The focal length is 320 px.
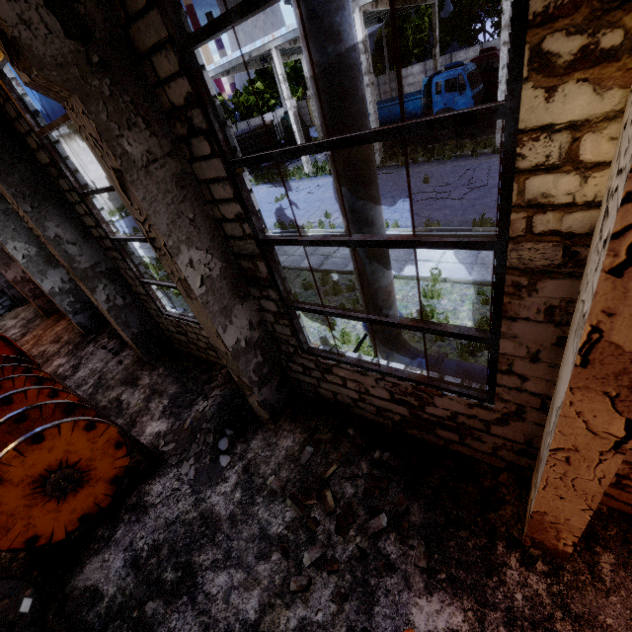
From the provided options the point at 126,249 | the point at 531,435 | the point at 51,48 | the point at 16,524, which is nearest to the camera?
the point at 51,48

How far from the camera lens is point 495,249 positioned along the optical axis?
2609 millimetres

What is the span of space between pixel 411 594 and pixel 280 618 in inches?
62.8

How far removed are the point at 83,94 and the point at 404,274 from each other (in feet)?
26.7

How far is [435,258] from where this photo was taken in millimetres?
9891

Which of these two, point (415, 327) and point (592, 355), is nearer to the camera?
point (592, 355)

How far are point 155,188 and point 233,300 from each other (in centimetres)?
180

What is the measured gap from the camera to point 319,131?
116 feet

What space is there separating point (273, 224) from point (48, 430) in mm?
14067

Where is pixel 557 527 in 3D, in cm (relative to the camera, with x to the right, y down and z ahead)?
(241, 211, 315)

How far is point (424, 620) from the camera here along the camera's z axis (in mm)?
3475

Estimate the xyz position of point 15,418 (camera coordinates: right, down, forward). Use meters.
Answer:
(-4.77, 1.62, 5.01)

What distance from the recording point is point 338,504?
4.63 meters

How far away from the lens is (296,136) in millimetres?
22984

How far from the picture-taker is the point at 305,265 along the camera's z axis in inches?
474

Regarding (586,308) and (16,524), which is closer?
(586,308)

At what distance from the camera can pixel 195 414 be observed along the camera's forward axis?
684 centimetres

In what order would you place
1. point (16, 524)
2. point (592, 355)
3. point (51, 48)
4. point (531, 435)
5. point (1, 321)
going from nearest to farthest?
point (592, 355), point (51, 48), point (531, 435), point (16, 524), point (1, 321)

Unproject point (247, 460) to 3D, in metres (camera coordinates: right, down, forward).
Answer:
(-1.23, 2.58, 5.64)

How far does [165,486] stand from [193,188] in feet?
16.7

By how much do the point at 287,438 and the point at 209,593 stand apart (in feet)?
7.56

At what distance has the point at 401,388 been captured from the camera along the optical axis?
4.46 m

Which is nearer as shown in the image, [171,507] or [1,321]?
[171,507]
